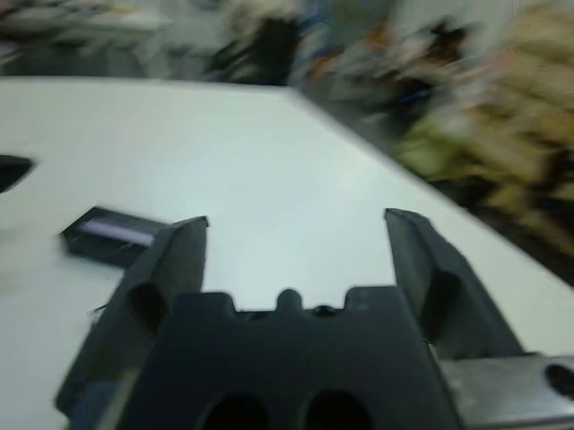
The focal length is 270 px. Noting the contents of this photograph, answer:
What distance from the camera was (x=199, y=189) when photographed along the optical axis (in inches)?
16.74

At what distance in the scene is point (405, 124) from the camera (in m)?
2.990

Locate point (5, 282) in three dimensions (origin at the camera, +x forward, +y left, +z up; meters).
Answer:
(0.239, 0.270, -0.049)

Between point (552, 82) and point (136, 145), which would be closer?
point (136, 145)

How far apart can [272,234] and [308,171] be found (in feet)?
0.758

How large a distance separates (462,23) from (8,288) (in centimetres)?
372.0

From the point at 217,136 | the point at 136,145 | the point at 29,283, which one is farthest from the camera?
the point at 217,136

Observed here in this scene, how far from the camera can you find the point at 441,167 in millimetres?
2424

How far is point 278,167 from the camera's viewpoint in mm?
548

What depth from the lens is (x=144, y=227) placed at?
29.8 centimetres

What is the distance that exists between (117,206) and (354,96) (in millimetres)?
3748

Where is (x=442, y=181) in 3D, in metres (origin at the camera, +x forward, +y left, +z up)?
(2.426, -1.337, 0.444)

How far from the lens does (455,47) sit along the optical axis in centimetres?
263.1

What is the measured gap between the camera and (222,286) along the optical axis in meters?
0.296

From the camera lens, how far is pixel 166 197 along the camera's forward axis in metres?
0.391

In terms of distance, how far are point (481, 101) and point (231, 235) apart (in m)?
2.586

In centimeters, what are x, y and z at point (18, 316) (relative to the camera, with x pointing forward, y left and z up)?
(22.0, 23.8, -7.4)

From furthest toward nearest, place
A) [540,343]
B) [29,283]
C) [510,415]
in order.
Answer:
[540,343]
[29,283]
[510,415]

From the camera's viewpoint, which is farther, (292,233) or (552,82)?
(552,82)

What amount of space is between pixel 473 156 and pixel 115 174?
2570 mm

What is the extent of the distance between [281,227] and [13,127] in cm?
48.3

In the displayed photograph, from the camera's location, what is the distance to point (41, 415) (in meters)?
0.176

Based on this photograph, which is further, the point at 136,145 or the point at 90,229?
the point at 136,145
